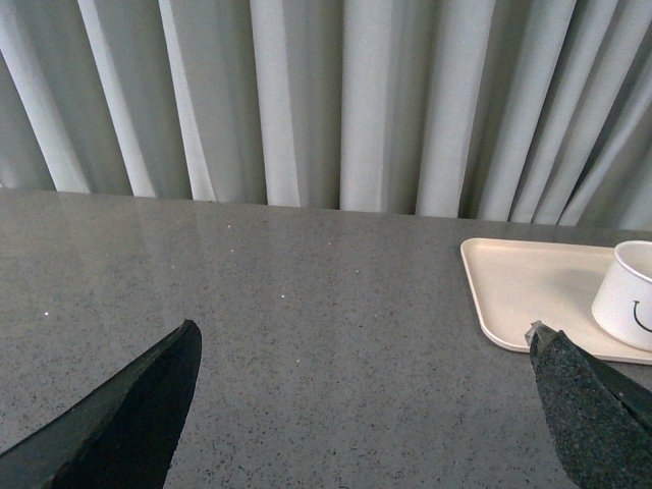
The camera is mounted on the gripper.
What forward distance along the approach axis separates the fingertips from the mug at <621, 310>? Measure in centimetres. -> 24.7 cm
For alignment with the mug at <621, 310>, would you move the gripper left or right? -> right
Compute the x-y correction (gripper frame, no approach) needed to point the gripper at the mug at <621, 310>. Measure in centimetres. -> right: 29.4 cm and down: 18.8 cm
